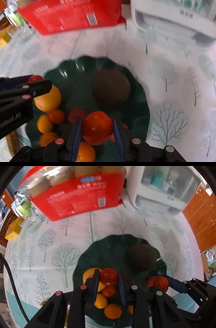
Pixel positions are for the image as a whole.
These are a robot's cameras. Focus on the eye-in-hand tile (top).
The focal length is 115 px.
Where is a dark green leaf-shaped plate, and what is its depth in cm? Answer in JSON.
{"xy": [78, 77], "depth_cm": 23.8}
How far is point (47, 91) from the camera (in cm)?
13.7
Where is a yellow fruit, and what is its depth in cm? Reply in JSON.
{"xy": [48, 99], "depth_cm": 18.7}
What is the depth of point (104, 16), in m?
0.258
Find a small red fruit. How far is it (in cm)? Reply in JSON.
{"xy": [56, 116], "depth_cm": 19.2}
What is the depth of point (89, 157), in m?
0.152
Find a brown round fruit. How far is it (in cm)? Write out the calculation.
Pixel: (112, 88)
Edges: (100, 70), (120, 105)
Apparent size = sqrt((120 - 100)**2 + (105 - 70)**2) = 40 px
Actual size ~ 6.2 cm
Distance = focal length * actual size / apparent size = 115 * 6.2 / 40 = 17.8 cm
